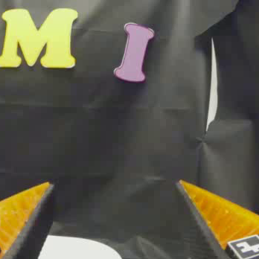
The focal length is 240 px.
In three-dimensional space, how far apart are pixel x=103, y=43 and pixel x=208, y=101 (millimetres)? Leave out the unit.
568

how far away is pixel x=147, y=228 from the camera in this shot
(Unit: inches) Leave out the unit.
47.3

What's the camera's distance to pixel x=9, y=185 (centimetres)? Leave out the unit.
112.2

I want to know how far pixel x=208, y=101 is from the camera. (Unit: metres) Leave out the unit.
1.008

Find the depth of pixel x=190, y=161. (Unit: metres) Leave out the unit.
1.089

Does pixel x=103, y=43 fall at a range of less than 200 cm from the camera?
yep

